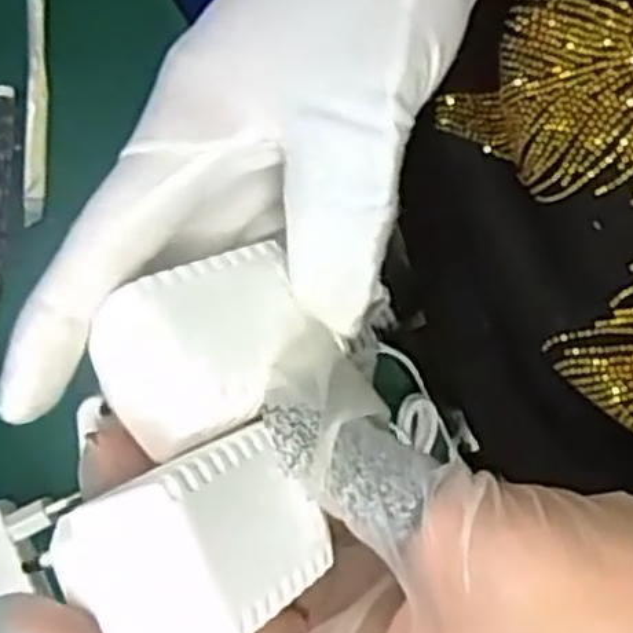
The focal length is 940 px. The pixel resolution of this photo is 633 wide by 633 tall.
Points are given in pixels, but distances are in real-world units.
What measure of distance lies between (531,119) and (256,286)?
101mm

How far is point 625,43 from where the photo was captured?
242mm

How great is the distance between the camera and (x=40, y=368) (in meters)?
0.217

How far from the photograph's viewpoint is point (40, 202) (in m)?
0.508

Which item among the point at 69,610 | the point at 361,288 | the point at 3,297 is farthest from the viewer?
the point at 3,297

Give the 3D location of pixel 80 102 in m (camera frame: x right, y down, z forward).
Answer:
(-0.133, -0.121, 0.520)

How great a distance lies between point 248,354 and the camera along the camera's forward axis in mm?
222

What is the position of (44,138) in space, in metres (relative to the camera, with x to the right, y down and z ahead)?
(-0.150, -0.098, 0.509)

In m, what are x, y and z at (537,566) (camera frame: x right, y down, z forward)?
(0.045, 0.051, 0.198)

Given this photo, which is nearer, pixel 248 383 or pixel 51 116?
pixel 248 383

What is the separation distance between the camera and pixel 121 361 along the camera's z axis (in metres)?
0.215

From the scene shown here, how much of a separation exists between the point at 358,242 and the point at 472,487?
0.199ft

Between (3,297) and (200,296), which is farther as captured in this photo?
(3,297)

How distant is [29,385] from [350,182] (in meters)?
0.087

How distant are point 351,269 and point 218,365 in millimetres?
39

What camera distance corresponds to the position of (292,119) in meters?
0.208

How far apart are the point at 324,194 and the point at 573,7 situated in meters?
0.101

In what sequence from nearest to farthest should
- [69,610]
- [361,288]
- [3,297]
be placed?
[69,610]
[361,288]
[3,297]

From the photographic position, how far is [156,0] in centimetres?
54.2

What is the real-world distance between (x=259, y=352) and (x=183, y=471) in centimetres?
3.7

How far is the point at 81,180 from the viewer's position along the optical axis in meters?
0.517

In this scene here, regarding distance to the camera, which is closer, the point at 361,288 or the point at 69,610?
the point at 69,610

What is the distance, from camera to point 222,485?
0.204m
